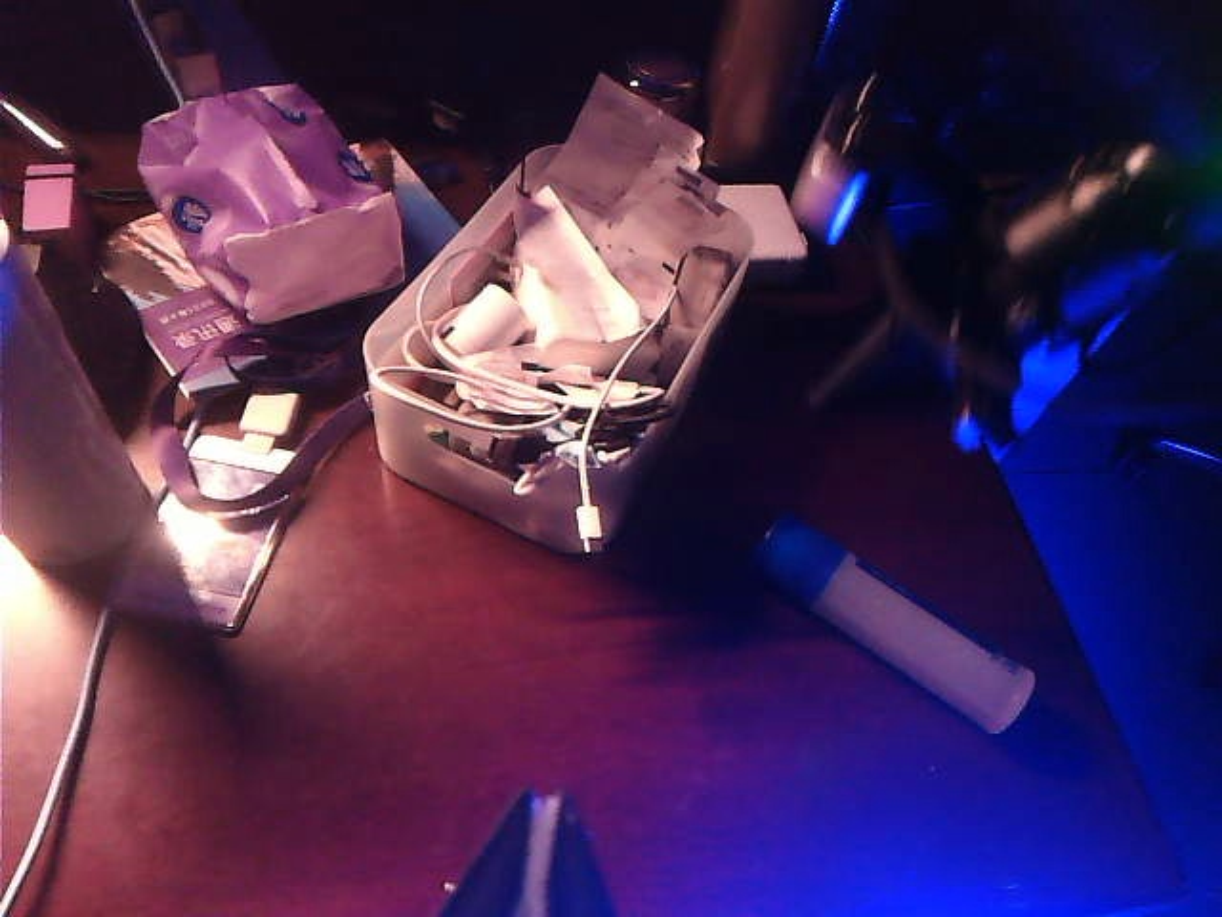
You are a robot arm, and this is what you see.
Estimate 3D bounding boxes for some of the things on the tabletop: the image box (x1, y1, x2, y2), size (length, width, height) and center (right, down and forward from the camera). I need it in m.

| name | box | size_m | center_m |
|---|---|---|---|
| white tube with blue cap | [760, 518, 1035, 734] | [0.151, 0.033, 0.035] | [0.144, 0.090, 0.457] |

